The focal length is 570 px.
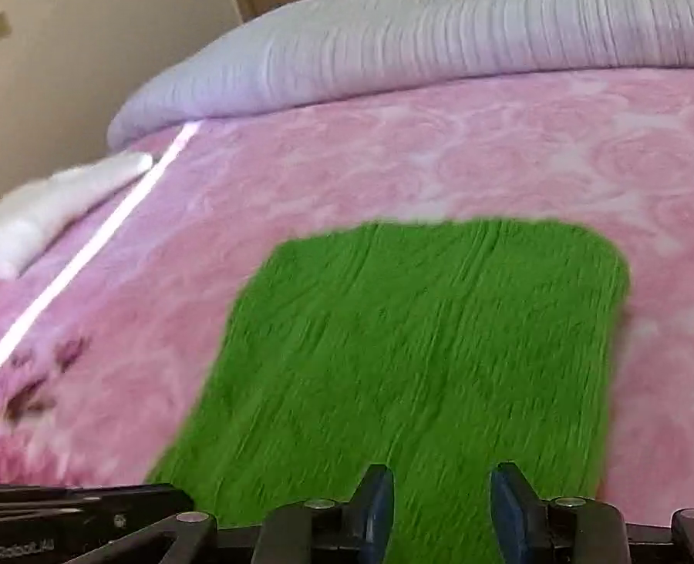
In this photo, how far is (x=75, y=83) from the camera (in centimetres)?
182.1

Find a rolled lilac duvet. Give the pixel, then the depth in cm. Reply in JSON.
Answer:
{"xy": [589, 21], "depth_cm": 66.8}

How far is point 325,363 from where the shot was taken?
258mm

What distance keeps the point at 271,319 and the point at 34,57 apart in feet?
6.203

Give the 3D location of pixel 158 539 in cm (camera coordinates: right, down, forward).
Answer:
(-3.1, 3.9, 8.1)

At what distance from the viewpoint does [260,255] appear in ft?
1.657

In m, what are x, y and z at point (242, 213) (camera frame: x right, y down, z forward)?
(-0.113, -0.074, 0.615)

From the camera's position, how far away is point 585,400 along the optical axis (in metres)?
0.208

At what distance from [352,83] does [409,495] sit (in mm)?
787

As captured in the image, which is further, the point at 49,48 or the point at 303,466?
the point at 49,48

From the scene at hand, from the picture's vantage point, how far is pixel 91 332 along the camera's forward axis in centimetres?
47.7

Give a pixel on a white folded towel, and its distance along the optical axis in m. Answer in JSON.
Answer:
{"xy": [42, 213], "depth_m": 0.762}

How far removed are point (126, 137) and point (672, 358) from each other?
1211mm

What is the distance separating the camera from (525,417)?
207 millimetres

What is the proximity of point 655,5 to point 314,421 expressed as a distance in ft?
2.343

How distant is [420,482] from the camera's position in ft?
0.645

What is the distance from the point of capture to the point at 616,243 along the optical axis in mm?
364

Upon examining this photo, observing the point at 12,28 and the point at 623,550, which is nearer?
the point at 623,550

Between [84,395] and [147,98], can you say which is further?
[147,98]
